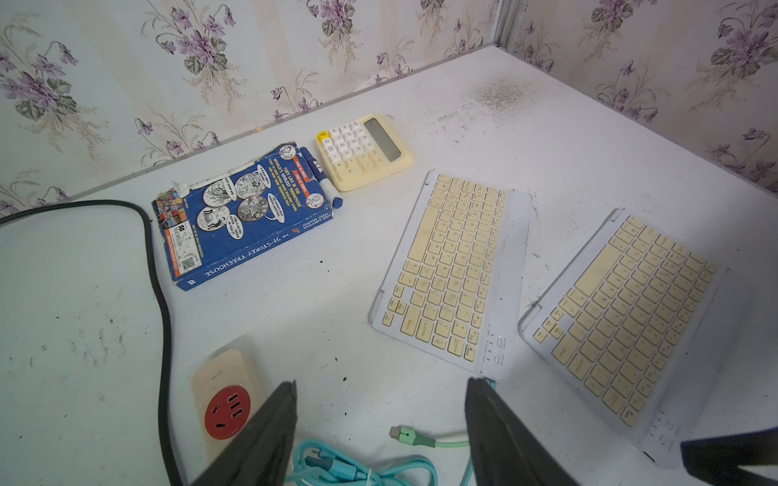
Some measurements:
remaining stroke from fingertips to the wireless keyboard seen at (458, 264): 22 centimetres
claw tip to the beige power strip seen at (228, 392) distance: 21 centimetres
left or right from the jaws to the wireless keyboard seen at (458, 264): Right
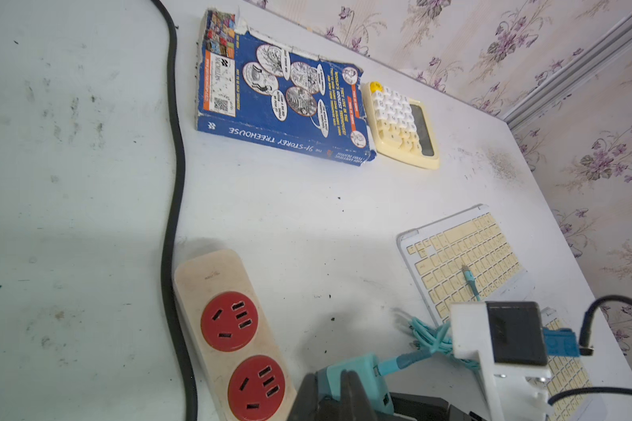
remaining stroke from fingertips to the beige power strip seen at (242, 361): 6 centimetres
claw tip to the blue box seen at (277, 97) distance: 28 centimetres
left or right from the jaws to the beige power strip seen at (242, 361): Left
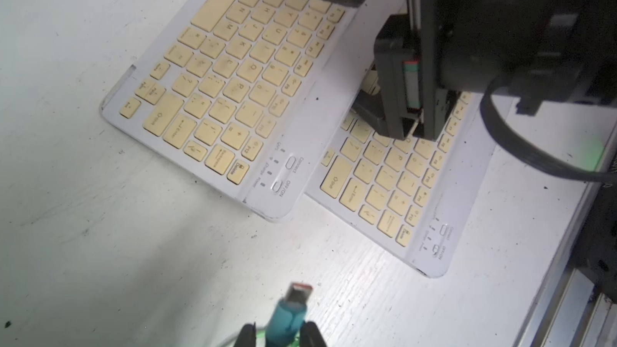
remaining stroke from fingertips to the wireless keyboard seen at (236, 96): 14 centimetres
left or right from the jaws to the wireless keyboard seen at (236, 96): Left
